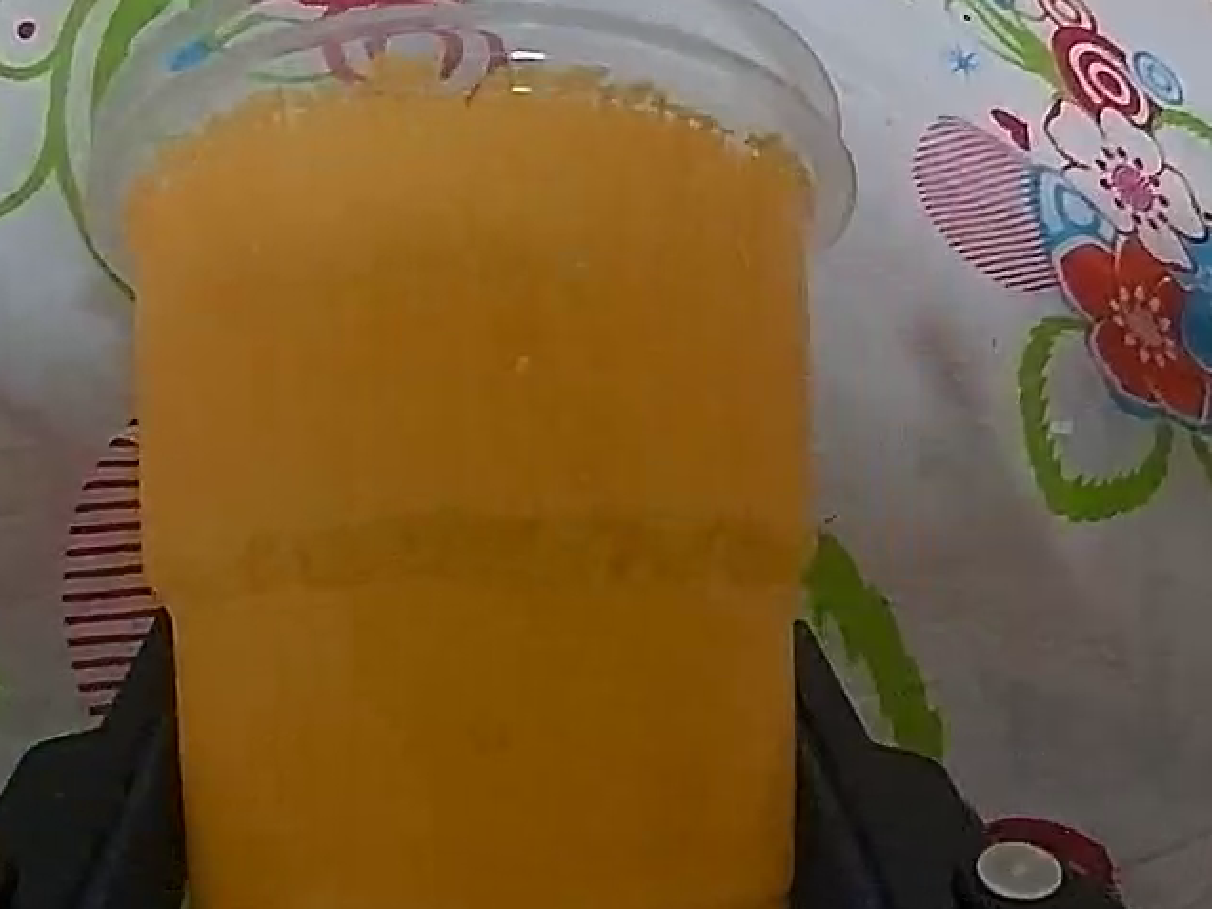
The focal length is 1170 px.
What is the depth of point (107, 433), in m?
0.14
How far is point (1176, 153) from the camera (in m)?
0.22
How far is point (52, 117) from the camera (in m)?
0.16
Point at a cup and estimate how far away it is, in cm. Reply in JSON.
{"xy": [464, 227], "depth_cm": 8.5}
